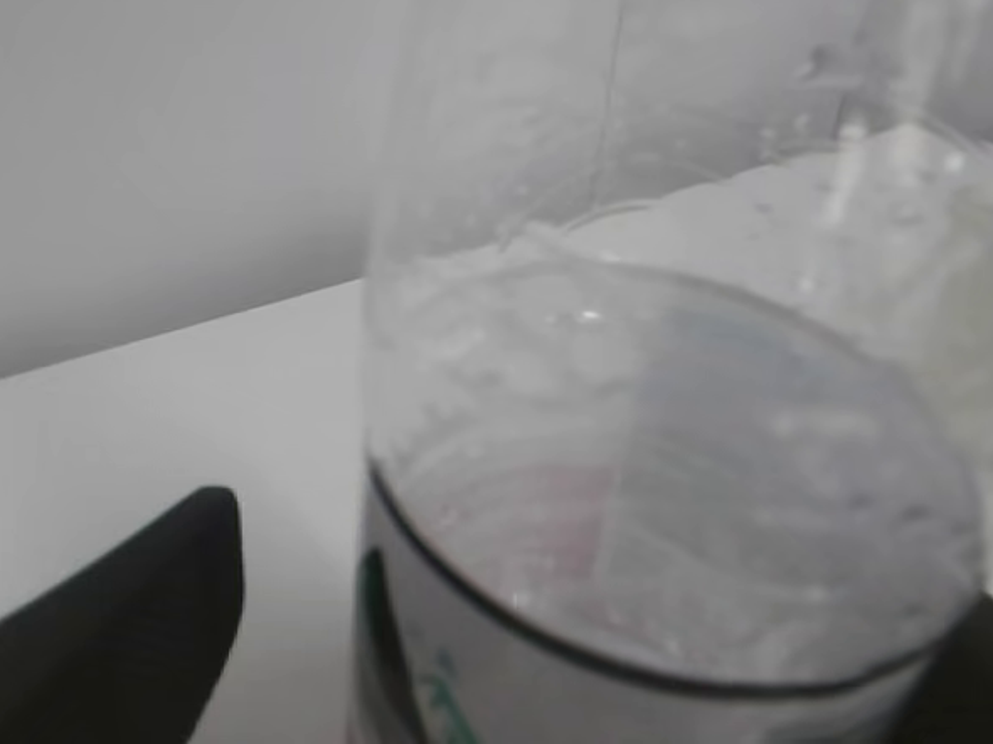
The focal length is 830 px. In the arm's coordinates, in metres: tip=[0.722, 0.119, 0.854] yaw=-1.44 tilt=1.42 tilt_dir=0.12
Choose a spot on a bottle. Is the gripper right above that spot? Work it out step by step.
Bottle: pixel (653, 356)
Spot straight below the gripper: below the picture
Offset right in the picture: about 0.059 m
Offset up in the picture: about 0.199 m
Picture right, in the arm's axes = (cos(yaw), sin(yaw)) = (cos(-1.44), sin(-1.44)) = (0.130, -0.991)
Picture up, in the arm's axes = (-sin(yaw), cos(yaw)) = (0.991, 0.130)
Move = offset right * picture right + offset up * picture up = 0.059 * (0.130, -0.991) + 0.199 * (0.991, 0.130) = (0.205, -0.033) m
Target = tip + move = (0.722, 0.119) + (0.205, -0.033) = (0.927, 0.086) m
Length of the move = sqrt(0.205^2 + (-0.033)^2) = 0.208 m
Lined up (within 0.02 m)? 0.208 >= 0.02, so no
